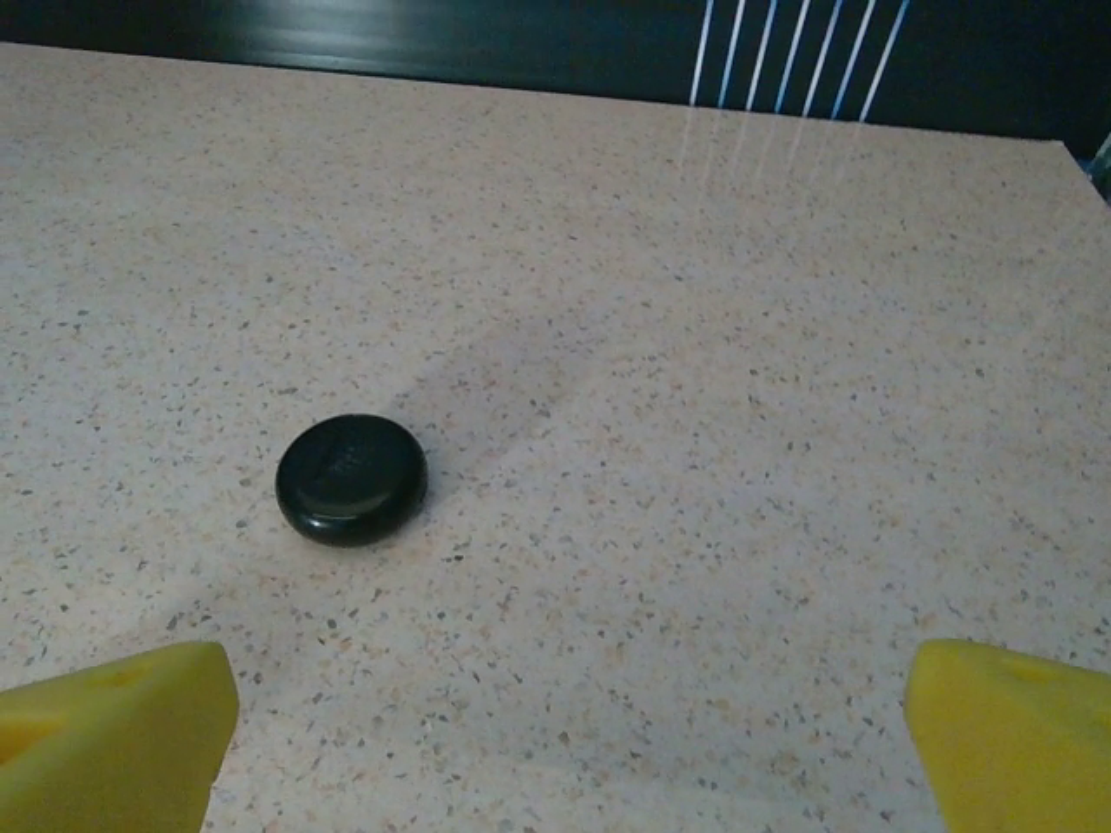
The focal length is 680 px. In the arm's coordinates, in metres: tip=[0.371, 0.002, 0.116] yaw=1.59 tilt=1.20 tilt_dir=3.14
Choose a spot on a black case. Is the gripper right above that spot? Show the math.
Black case: pixel (351, 479)
Where the gripper would land: below the picture
Gap right in the picture ≈ -0.064 m
Gap up in the picture ≈ 0.097 m
Picture right, in the arm's axes = (cos(yaw), sin(yaw)) = (cos(1.59), sin(1.59)) = (-0.019, 1.000)
Picture up, in the arm's axes = (-sin(yaw), cos(yaw)) = (-1.000, -0.019)
Move = gap right · picture right + gap up · picture up = -0.064 · (-0.019, 1.000) + 0.097 · (-1.000, -0.019) = (-0.096, -0.066) m
New position = tip + move = (0.371, 0.002) + (-0.096, -0.066) = (0.275, -0.064) m
Distance to move = √((-0.096)² + (-0.066)²) = 0.116 m
Lined up (within 0.02 m)? 0.116 ≥ 0.02, so no
